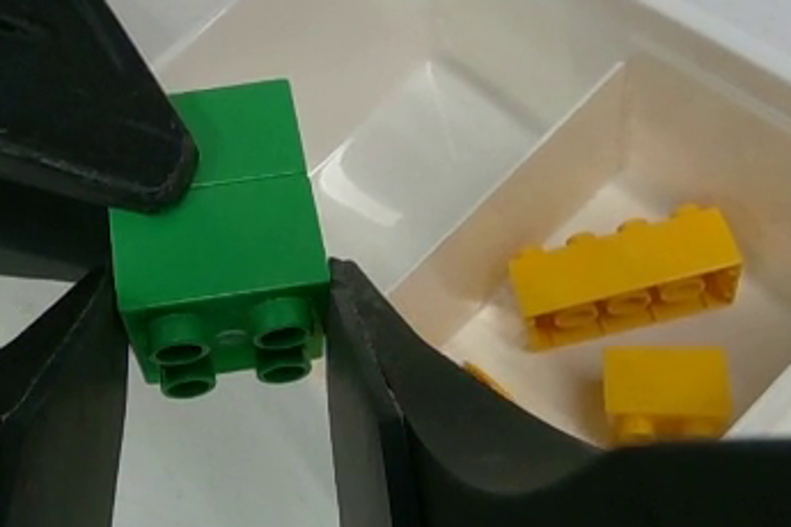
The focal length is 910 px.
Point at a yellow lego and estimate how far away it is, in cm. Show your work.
Location: (661, 271)
Edges: (520, 305), (736, 246)
Apparent size = √((736 - 520)² + (305 - 246)²) = 224 px
Physical size ≈ 6.3 cm
Depth = focal length × physical size / apparent size = 910 × 6.3 / 224 = 25.6 cm
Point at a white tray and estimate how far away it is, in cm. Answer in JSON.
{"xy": [503, 95], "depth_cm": 34.5}
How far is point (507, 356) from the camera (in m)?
0.297
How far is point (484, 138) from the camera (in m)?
0.342
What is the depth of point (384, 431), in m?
0.081
